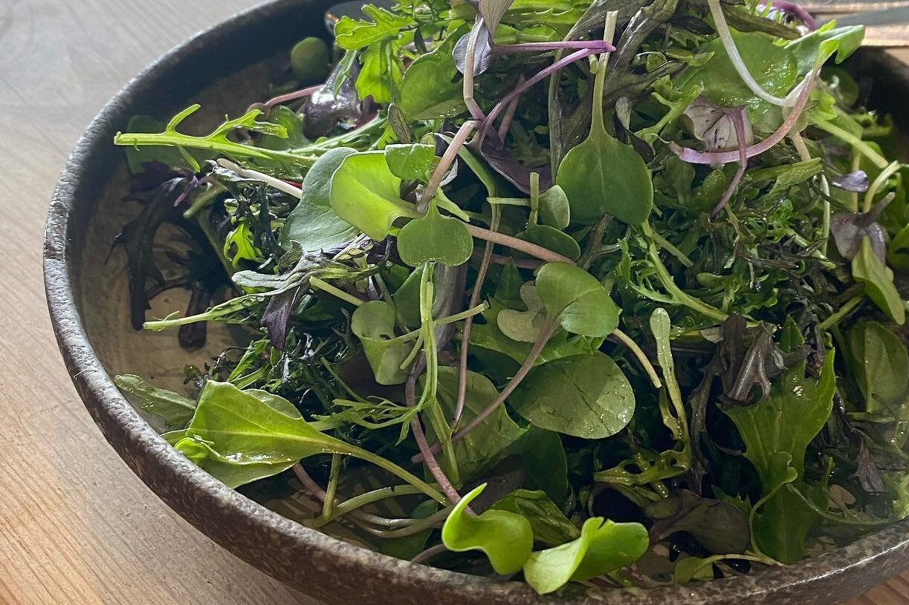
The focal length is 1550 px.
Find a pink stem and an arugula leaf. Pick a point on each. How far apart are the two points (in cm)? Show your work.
Pink stem: pixel (470, 326), depth ≈ 30.4 cm
Arugula leaf: pixel (784, 452), depth ≈ 29.8 cm
Offset in the image plane ≈ 6.5 cm
Depth offset = 30.4 - 29.8 = 0.6 cm
Total distance = √(offset in the image plane² + depth offset²) = √(6.5² + 0.6²) = 6.5 cm
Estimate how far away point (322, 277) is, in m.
0.312
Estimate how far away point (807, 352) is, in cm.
30.9
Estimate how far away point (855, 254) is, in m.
0.334
